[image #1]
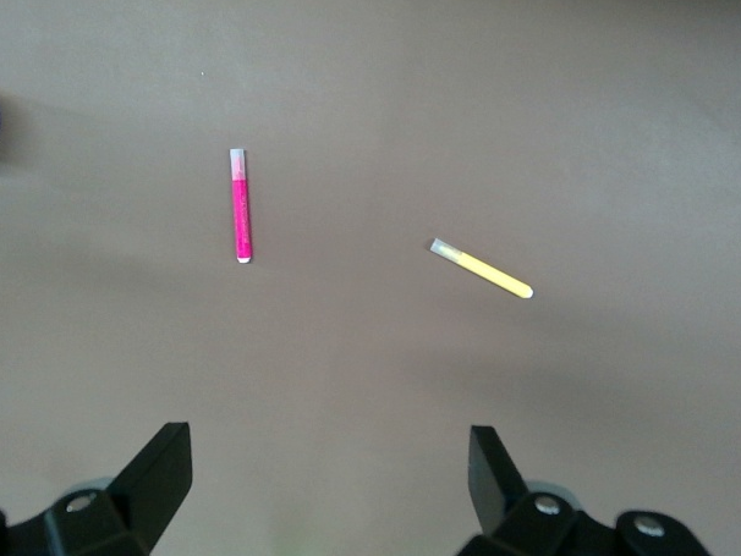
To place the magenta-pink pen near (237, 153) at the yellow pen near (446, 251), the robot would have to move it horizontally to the right in the image.
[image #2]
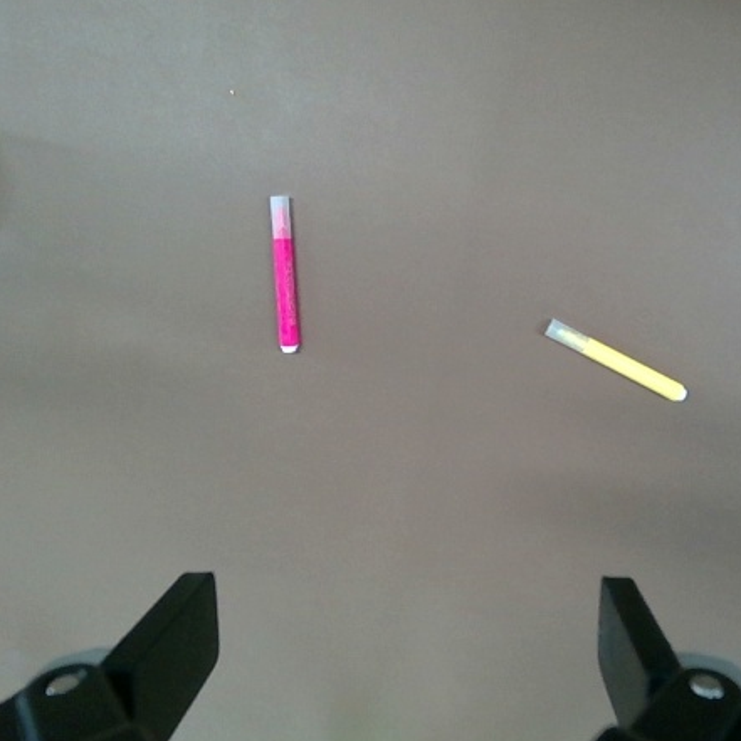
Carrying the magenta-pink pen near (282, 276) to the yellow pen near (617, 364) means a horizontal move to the right in the frame.
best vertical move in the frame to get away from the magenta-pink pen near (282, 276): down
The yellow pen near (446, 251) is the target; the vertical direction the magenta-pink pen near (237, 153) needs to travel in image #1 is down.
